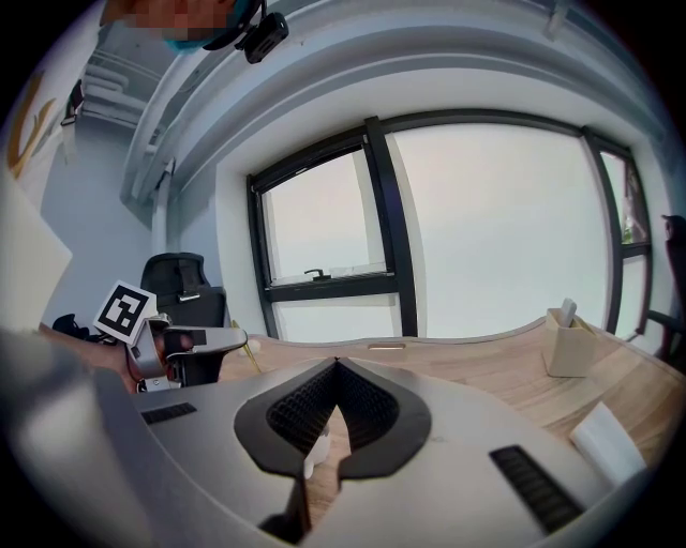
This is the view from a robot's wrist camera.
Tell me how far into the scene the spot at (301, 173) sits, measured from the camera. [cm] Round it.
88 cm.
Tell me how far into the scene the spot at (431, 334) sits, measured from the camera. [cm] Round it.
78 cm.
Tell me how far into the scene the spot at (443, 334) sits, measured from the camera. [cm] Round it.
75 cm.
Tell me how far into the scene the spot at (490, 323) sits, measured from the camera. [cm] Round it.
66 cm.
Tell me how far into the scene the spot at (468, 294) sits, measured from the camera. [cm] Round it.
69 cm.
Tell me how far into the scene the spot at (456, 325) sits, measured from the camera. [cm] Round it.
73 cm.
